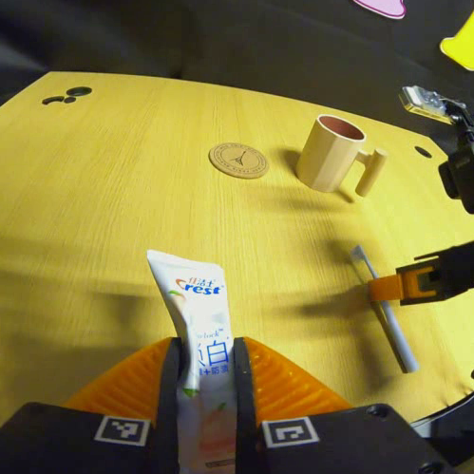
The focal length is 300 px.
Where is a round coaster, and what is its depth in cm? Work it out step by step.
Location: (238, 160)
Opposite edges: (209, 153), (268, 167)
Span in the image = sqrt((268 - 209)**2 + (167 - 153)**2) = 61 px
True span ~ 9.2 cm
Depth = focal length * true span / span in the image = 300 * 9.2 / 61 = 45.2 cm
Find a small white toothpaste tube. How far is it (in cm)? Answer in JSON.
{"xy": [193, 288], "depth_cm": 13.2}
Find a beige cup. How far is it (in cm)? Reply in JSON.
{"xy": [331, 150], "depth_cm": 38.1}
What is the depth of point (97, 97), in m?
0.540
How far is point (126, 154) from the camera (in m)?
0.418
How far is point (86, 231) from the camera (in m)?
0.306
